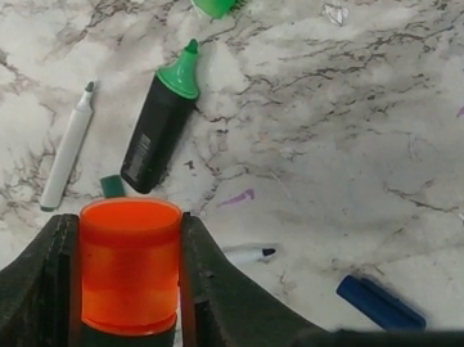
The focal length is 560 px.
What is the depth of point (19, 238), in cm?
45.4
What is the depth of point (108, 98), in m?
0.35
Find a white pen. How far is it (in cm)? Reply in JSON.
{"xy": [81, 115], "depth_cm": 35.4}
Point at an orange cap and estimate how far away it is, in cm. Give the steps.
Location: (130, 225)
Edges: (126, 335), (130, 198)
Apparent size = √((130 − 126)² + (335 − 198)²) = 137 px
True size ≈ 3.6 cm
Distance from the camera = focal length × true size ÷ apparent size = 560 × 3.6 ÷ 137 = 14.7 cm
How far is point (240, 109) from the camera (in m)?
0.28
